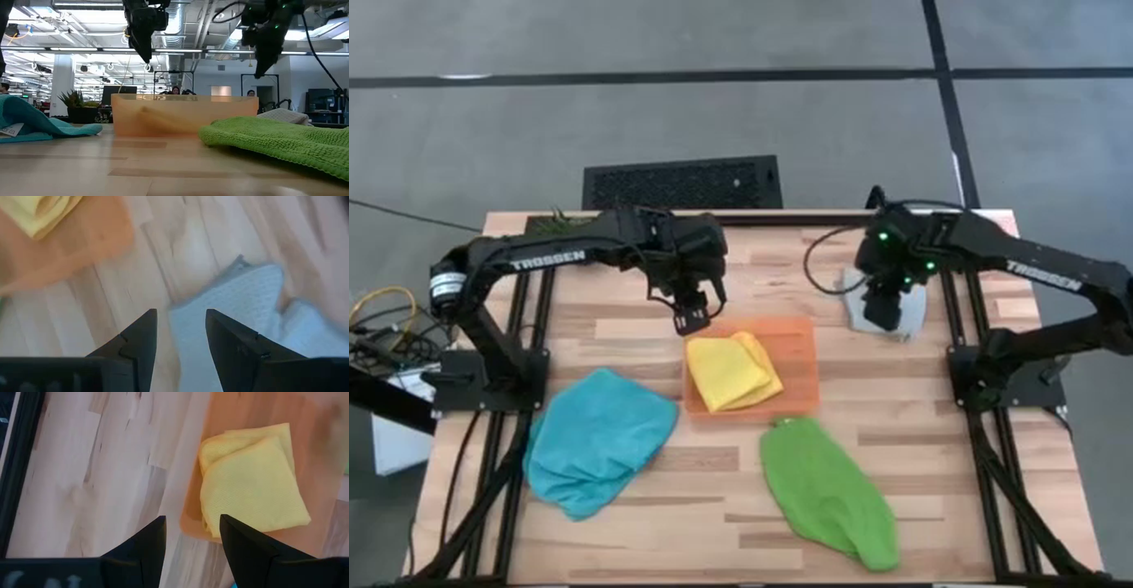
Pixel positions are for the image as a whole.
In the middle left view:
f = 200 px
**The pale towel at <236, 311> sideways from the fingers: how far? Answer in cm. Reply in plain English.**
To line the gripper up with the pale towel at <236, 311>, it needs to move 7.2 centimeters to the right.

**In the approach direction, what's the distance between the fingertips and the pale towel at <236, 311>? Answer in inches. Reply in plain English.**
Along the gripper's pointing direction, the pale towel at <236, 311> lies ahead of the fingertips by 4.1 inches.

